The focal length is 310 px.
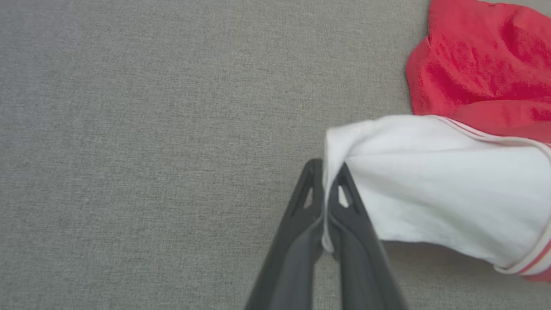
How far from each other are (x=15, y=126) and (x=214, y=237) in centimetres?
17.4

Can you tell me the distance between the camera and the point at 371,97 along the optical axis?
0.900 ft

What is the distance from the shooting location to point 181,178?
0.781 feet

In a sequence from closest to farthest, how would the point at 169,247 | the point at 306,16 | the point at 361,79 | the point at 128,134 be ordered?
the point at 169,247, the point at 128,134, the point at 361,79, the point at 306,16

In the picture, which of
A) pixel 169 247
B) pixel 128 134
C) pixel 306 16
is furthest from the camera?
pixel 306 16

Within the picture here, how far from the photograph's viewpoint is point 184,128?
25.3 centimetres

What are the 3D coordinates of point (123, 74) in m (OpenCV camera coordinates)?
(-0.125, -0.067, 0.270)

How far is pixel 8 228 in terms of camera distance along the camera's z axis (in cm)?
22.2

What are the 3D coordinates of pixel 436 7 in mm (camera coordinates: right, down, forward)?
(176, -163, 316)

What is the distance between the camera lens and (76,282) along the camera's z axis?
8.38 inches

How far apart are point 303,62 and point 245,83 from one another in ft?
0.193

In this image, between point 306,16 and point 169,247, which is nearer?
point 169,247

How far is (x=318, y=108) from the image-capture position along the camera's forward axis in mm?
266

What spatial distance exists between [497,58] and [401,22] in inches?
4.11

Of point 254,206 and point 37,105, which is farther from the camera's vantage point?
point 37,105

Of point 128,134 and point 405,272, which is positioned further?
point 128,134

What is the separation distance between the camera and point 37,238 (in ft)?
0.724

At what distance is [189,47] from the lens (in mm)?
283

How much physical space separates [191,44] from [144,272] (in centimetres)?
19.0

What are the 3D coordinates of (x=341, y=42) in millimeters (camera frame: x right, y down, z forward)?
(65, -112, 299)

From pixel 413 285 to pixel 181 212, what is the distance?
178 mm

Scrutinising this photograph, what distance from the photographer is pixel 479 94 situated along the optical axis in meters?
0.259

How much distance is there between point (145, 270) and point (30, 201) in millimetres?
94
